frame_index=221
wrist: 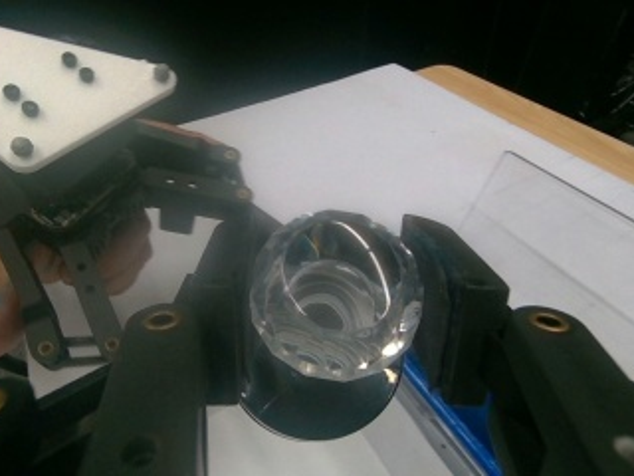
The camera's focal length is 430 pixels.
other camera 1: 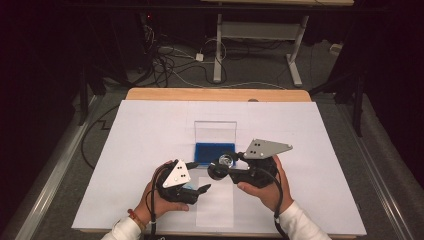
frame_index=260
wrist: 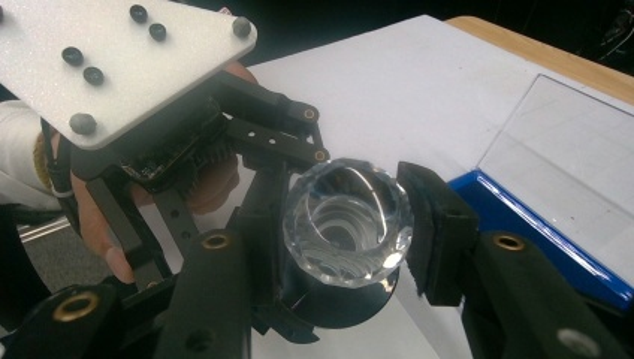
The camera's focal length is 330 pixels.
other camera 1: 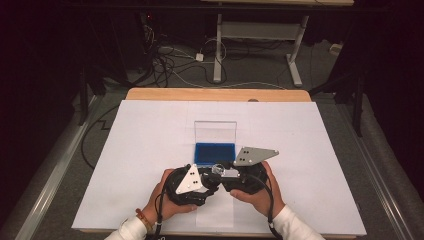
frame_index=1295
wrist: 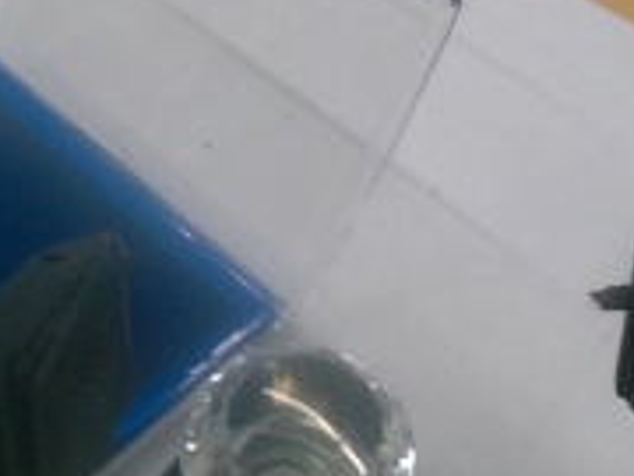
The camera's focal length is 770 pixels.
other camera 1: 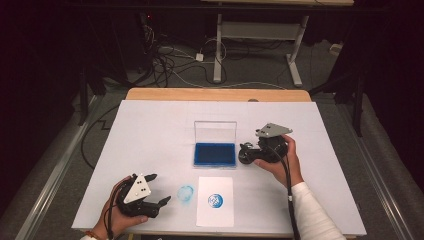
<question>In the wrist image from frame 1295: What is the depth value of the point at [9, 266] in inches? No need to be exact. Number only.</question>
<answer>7</answer>
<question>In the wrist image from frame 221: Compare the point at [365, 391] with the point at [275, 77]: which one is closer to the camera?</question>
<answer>point at [365, 391]</answer>
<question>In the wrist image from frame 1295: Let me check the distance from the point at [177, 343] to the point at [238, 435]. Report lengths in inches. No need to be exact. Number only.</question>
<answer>3</answer>
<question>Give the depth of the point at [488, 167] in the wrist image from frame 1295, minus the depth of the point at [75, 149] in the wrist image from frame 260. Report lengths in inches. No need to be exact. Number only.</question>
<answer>5</answer>
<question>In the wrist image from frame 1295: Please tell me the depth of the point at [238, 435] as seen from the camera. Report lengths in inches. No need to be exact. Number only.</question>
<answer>4</answer>
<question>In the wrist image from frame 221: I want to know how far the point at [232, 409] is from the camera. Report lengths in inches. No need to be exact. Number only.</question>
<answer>10</answer>
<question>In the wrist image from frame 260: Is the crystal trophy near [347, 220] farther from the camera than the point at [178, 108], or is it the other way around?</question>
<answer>point at [178, 108]</answer>
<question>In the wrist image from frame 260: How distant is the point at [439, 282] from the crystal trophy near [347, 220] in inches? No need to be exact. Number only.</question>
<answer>1</answer>
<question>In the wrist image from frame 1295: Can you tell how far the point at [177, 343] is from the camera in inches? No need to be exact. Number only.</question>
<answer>7</answer>
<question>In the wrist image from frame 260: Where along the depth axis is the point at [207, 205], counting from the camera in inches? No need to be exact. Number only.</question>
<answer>7</answer>
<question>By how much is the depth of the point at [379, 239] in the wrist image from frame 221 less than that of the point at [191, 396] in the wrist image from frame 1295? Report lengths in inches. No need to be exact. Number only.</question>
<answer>3</answer>
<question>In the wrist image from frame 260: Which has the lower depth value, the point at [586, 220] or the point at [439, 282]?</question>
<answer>point at [439, 282]</answer>
